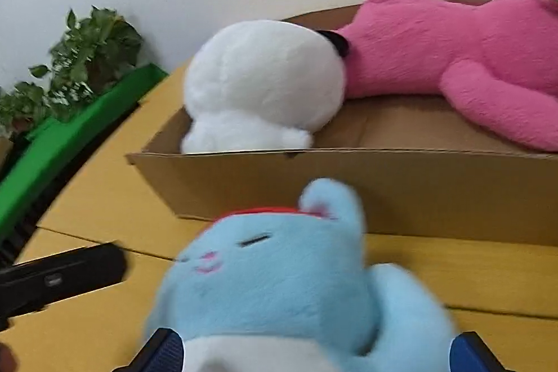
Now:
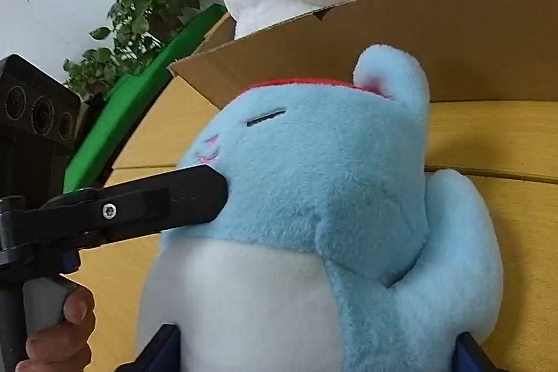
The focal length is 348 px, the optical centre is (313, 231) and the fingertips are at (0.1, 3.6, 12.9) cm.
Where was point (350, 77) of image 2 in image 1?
[297, 200]
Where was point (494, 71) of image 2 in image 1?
[419, 212]
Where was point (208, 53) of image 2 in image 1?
[173, 157]
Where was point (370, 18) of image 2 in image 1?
[329, 162]
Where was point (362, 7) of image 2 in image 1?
[327, 156]
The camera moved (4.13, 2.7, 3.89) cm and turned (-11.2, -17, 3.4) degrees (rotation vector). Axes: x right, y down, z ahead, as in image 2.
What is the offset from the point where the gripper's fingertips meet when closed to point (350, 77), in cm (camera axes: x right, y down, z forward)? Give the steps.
Match in image 1: (297, 200)
Lens distortion: significant, but it mostly cancels in the depth
Corrected for the turn = (297, 200) rotated by (11.2, 17, -3.4) degrees = (400, 125)
Disparity in x = 400 - 350 = 50 px
Pixels from centre = 400 - 313 = 87 px
Depth = (focal length · move right - pixels from centre · move ahead) / disparity = (348 · 4.13 - 87 · 3.89) / 50 = (1437.24 - 338.43) / 50 = 1098.81 / 50 = 22.0 cm
Right of the camera ≈ 2.5 cm
Down from the camera ≈ -10.5 cm
From the fingertips = (right, down, depth) - fingertips = (2.5, -10.5, 22.0) - (0.1, 3.6, 12.9) = (2.4, -14.1, 9.1) cm
Would closing now pinch that exact spot? no
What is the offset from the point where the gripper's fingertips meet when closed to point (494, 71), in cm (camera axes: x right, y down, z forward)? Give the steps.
Match in image 1: (419, 212)
Lens distortion: too large to triangulate
Depth ≈ 15.7 cm
Right of the camera ≈ 9.9 cm
Down from the camera ≈ -8.7 cm
From the fingertips = (right, down, depth) - fingertips = (9.9, -8.7, 15.7) - (0.1, 3.6, 12.9) = (9.8, -12.3, 2.8) cm
Would closing now pinch that exact spot? no
